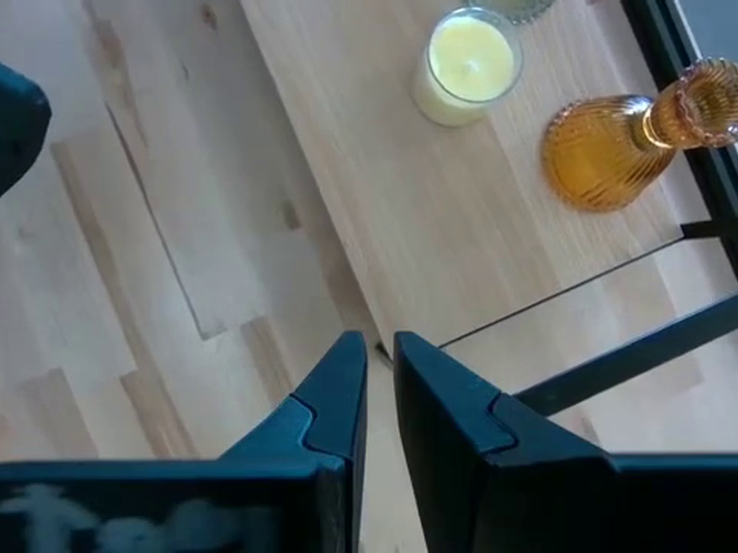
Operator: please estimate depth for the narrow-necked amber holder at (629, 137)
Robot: 26.5 cm
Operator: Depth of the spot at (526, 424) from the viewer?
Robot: 6.7 cm
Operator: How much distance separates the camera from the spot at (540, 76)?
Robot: 30.5 cm
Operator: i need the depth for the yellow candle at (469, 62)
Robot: 26.1 cm
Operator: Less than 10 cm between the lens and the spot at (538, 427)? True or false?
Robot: true
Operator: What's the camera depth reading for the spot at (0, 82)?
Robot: 21.5 cm
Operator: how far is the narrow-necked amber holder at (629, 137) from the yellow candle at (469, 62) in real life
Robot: 9.2 cm
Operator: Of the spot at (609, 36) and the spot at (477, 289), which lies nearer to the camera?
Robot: the spot at (477, 289)
